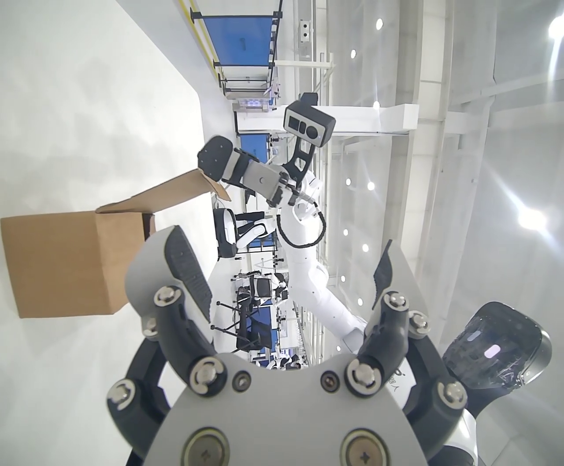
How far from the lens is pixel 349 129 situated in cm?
417.0

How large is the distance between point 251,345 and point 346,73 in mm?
6280

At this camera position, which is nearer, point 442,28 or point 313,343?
point 442,28

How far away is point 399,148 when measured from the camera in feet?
15.035

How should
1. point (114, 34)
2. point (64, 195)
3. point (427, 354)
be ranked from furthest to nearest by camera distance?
1. point (114, 34)
2. point (64, 195)
3. point (427, 354)

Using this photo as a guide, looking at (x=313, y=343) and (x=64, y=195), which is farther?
(x=313, y=343)

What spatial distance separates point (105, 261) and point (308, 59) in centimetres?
662.4

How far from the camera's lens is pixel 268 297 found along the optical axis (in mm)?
4097

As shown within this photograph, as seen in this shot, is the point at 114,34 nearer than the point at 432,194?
Yes

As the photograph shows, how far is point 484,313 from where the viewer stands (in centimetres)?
48.9

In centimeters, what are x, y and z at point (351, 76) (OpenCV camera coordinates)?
(155.3, -381.1, 496.8)

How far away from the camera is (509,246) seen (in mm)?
3244

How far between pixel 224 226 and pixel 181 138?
2.338 m

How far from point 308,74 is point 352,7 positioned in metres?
1.737

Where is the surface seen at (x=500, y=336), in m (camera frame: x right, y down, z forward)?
(0.479, 0.233, 0.433)

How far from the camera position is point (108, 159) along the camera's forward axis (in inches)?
10.32

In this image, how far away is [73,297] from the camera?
0.471ft

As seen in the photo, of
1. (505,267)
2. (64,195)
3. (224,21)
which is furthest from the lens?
(505,267)

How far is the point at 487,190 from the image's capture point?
346.5cm

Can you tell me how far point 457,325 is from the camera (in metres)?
4.054

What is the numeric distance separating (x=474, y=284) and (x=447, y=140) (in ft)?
9.276

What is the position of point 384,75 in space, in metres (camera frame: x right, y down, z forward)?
(2.037, -3.307, 4.258)

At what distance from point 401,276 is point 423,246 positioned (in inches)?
207.37
